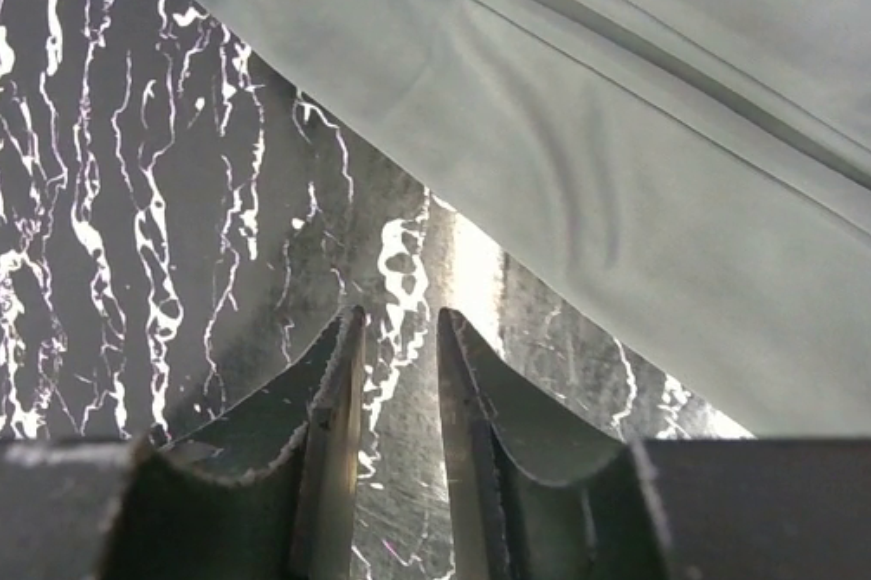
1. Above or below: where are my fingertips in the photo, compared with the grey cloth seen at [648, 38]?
In the photo, the fingertips are below the grey cloth seen at [648, 38].
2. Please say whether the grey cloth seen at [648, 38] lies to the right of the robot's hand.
Yes
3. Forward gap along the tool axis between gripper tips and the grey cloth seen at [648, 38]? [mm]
Looks like 156 millimeters.
